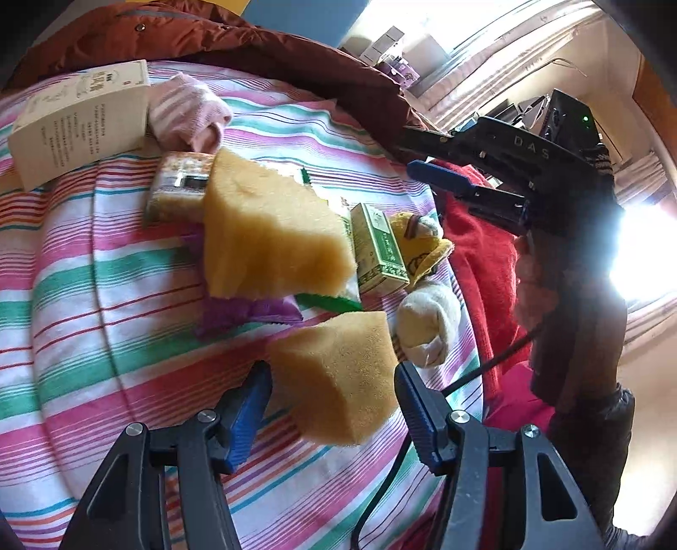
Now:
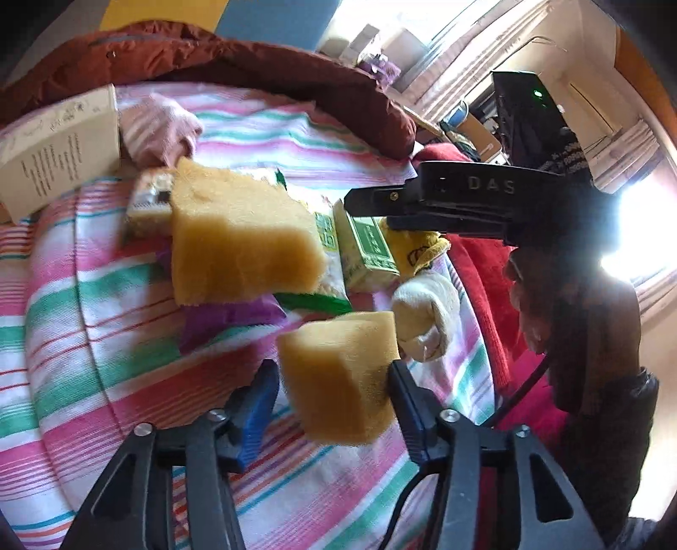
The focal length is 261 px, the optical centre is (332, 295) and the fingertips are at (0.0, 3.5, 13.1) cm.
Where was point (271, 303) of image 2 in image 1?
[290, 302]
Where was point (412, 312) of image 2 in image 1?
[418, 320]
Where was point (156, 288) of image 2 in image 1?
[177, 275]
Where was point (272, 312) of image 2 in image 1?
[289, 310]
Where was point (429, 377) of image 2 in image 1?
[427, 382]
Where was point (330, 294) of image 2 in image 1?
[345, 296]
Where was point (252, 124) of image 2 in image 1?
[275, 116]
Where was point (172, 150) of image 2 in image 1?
[200, 135]
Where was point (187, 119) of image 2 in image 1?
[218, 105]
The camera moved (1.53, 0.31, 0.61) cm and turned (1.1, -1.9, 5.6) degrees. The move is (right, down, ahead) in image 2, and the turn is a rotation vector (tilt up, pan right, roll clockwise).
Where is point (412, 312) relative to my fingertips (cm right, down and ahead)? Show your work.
In image 1: (418, 320)
Lens distortion: too large to triangulate
Depth by eye ≈ 17.1 cm
Right of the camera ≈ 5.4 cm
Down from the camera ≈ 1.1 cm
From the fingertips = (right, down, depth) - fingertips = (5.4, 1.1, 17.1) - (0.0, 3.5, 13.1) = (5.4, -2.4, 4.0) cm
Is that point where the fingertips would close? no
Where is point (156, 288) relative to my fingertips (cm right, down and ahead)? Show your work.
In image 1: (177, 275)
Lens distortion: too large to triangulate
Depth by eye ≈ 11.1 cm
Right of the camera ≈ -9.0 cm
Down from the camera ≈ -0.4 cm
From the fingertips = (right, down, depth) - fingertips = (-9.0, -0.4, 11.1) - (0.0, 3.5, 13.1) = (-9.0, -3.9, -2.0) cm
Is that point where the fingertips would close? no
